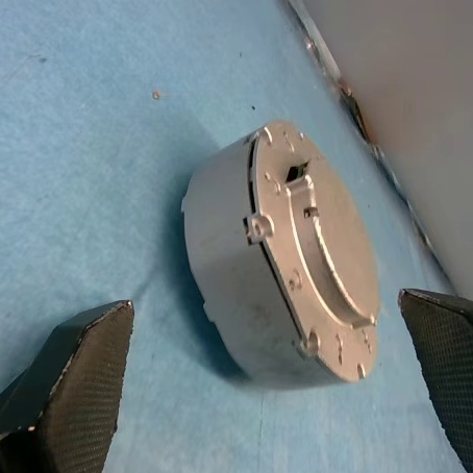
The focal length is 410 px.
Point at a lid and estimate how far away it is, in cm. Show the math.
Pixel: (316, 250)
Endpoints: (240, 139), (325, 383)
Apparent size = √((325 − 240)² + (383 − 139)²) = 258 px
Real size ≈ 8.4 cm
Distance = focal length × real size ÷ apparent size = 410 × 8.4 ÷ 258 = 13.3 cm
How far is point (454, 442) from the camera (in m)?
0.08
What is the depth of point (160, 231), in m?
0.14
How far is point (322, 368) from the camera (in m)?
0.12
